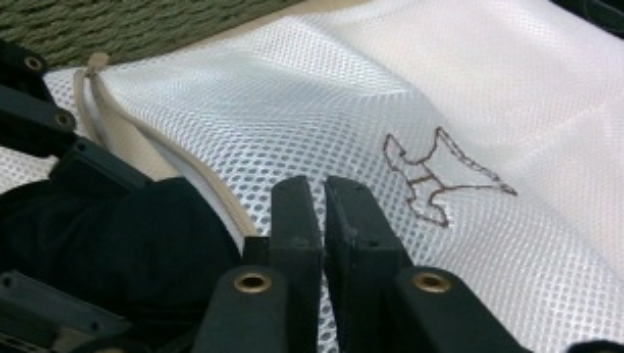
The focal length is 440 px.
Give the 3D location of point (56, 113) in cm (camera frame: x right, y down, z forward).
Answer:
(-8.7, -2.2, 14.5)

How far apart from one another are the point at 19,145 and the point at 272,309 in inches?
4.92

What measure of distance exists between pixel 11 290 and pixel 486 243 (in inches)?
8.12

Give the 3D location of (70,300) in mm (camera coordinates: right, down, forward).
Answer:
(-60, 31, 104)

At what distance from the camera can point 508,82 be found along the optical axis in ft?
1.11

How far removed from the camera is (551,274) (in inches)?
8.93

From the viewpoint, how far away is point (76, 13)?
251mm

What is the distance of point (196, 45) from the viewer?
12.80 inches

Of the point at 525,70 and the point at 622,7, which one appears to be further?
the point at 622,7

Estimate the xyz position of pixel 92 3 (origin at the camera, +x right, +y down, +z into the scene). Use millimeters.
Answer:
(-130, -103, 254)

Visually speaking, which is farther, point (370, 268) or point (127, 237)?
point (127, 237)

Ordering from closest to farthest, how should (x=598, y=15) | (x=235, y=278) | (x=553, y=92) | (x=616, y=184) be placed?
(x=235, y=278) < (x=616, y=184) < (x=553, y=92) < (x=598, y=15)

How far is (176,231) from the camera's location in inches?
5.08

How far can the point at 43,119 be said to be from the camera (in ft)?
0.46

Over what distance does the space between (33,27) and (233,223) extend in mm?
201

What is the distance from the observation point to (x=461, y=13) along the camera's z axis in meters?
0.39

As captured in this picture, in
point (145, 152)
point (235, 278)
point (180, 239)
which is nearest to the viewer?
point (235, 278)

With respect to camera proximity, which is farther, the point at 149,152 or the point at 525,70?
the point at 525,70

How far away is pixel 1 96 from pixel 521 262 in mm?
233

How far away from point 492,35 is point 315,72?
0.540 ft

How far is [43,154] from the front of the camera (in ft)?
0.49

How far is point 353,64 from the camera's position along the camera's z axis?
31.0 centimetres

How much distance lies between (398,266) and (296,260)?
0.02 m
